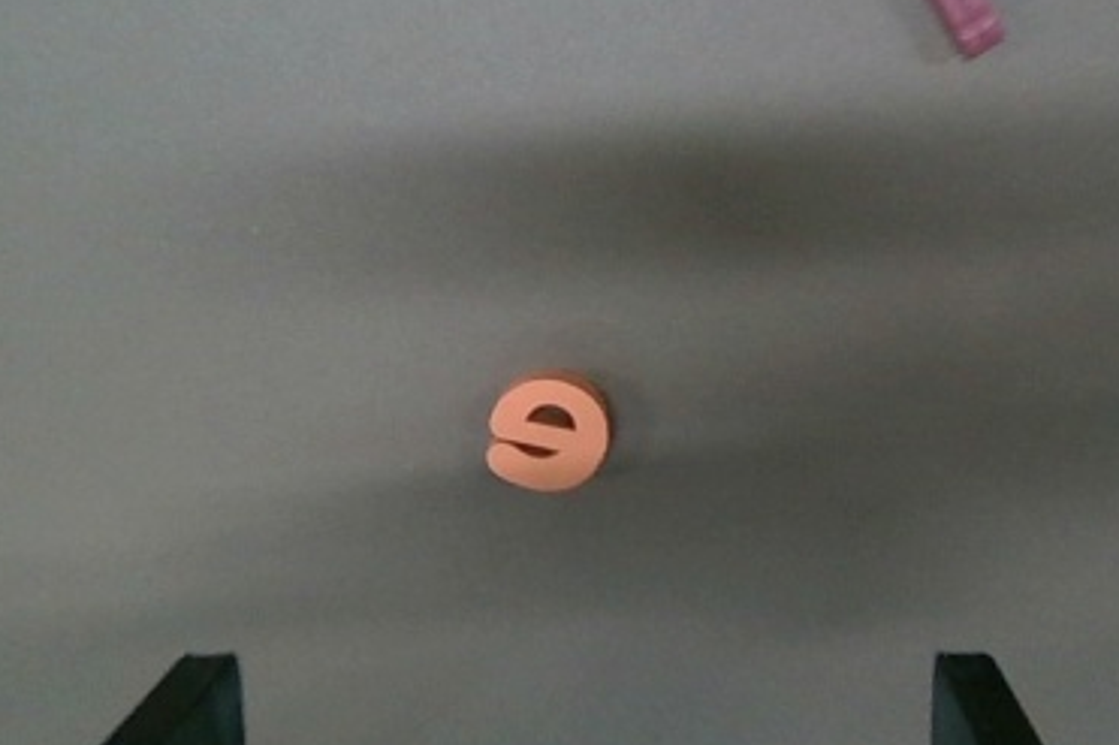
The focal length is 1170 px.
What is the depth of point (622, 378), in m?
0.25
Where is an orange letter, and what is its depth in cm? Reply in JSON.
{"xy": [538, 450], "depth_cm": 25.3}
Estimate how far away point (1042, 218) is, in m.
0.25
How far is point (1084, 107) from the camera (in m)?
0.24
